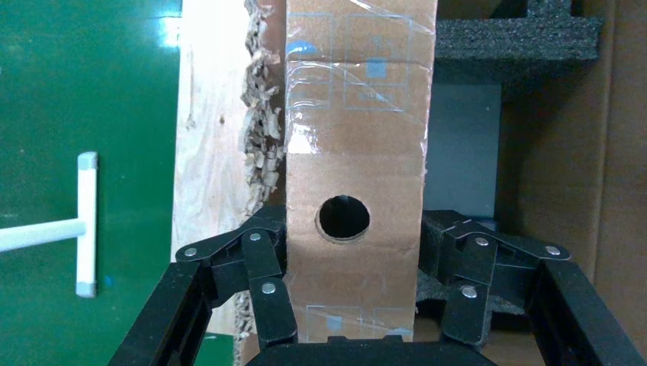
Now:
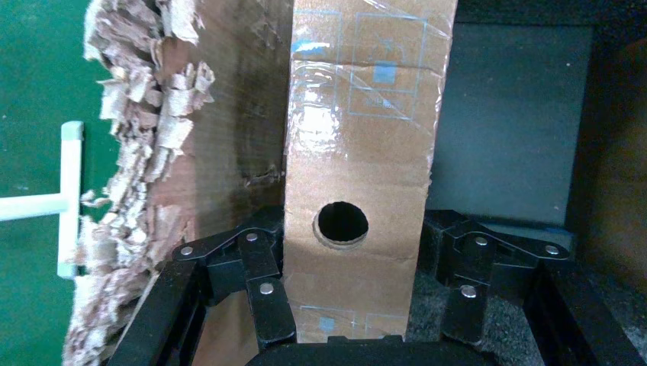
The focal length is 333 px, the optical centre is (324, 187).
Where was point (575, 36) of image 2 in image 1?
[490, 90]
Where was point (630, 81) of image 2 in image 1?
[527, 119]
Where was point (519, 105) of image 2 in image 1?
[458, 136]
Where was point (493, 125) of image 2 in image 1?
[442, 150]
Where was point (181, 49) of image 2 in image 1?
[272, 137]
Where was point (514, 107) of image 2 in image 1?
[455, 137]
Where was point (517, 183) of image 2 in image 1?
[461, 189]
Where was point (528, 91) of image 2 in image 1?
[463, 126]
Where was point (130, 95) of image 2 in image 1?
[256, 161]
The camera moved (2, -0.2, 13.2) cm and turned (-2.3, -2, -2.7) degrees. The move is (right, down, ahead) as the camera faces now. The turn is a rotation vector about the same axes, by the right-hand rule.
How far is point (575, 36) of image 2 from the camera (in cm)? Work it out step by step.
In image 1: (490, 90)
Lens distortion: small
Without the rotation = (490, 90) rotated by (2.3, 2, 2.7) degrees = (512, 82)
Disparity in x = 512 - 575 = -63 px
Pixels from centre = 512 - 324 = 188 px
Depth = (focal length * move right - pixels from centre * move ahead) / disparity = (333 * 2 - 188 * 13.2) / (-63) = (666 - 2481.6) / (-63) = -1815.6 / (-63) = 28.8 cm
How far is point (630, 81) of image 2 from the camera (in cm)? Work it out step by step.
In image 1: (527, 119)
Lens distortion: small
Without the rotation = (527, 119) rotated by (2.3, 2, 2.7) degrees = (549, 114)
Disparity in x = 549 - 630 = -81 px
Pixels from centre = 549 - 324 = 225 px
Depth = (focal length * move right - pixels from centre * move ahead) / disparity = (333 * 2 - 225 * 13.2) / (-81) = (666 - 2970) / (-81) = -2304 / (-81) = 28.4 cm
